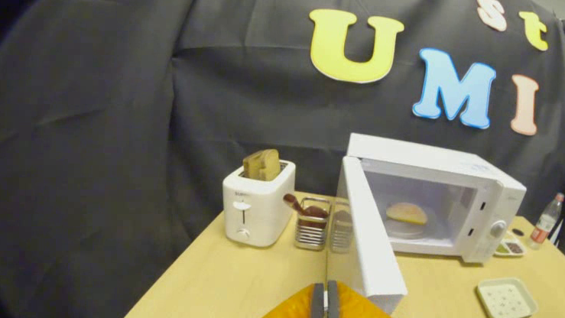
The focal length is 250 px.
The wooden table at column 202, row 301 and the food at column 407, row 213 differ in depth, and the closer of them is the wooden table.
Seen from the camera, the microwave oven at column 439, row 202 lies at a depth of 24 in.
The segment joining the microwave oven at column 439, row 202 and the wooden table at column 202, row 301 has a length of 27 in.
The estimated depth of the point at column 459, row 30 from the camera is 26 in.
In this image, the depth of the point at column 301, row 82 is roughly 32 in.
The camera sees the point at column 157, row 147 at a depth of 31 in.
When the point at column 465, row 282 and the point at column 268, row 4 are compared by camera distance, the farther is the point at column 268, row 4.
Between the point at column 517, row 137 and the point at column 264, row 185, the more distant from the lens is the point at column 517, row 137.
